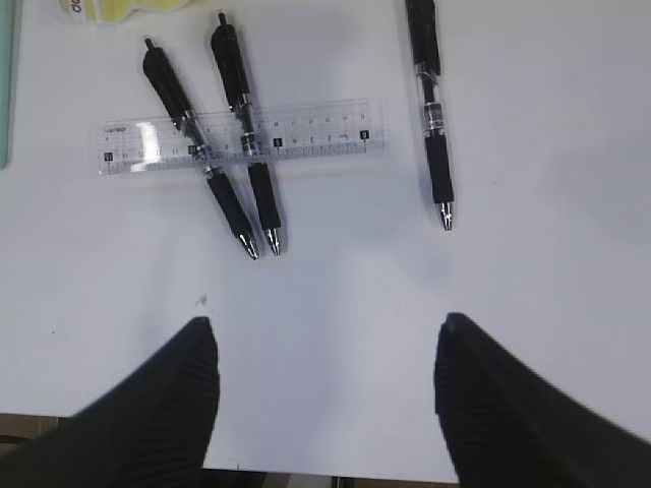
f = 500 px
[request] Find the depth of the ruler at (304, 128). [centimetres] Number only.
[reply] 29.0
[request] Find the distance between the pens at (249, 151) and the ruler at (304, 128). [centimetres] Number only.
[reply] 3.5
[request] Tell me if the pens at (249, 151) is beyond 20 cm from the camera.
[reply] Yes.
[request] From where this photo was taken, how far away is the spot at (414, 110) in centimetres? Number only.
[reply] 29.3
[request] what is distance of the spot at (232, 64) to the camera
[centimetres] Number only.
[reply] 29.2
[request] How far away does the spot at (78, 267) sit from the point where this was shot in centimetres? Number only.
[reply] 30.6
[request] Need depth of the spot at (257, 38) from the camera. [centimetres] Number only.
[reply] 30.2
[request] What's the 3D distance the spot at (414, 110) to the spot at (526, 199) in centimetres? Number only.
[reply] 8.2
